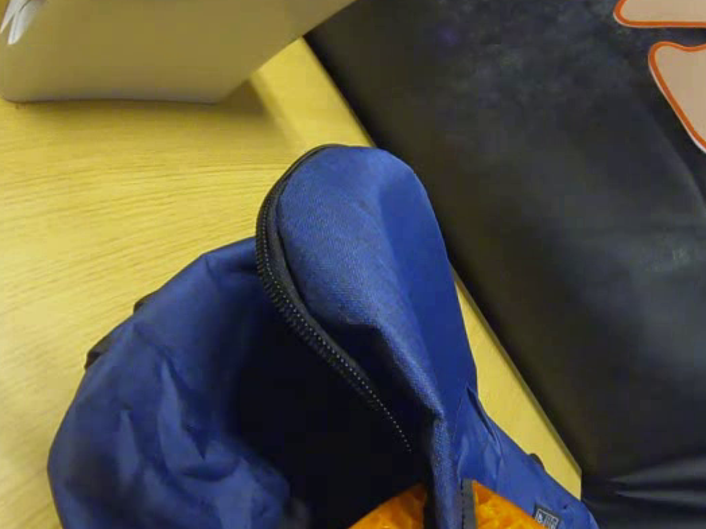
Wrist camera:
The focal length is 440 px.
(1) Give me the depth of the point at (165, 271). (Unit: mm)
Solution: 228
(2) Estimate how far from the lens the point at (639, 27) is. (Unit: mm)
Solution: 321
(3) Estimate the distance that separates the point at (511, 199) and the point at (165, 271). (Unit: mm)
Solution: 384
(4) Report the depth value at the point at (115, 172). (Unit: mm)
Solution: 231
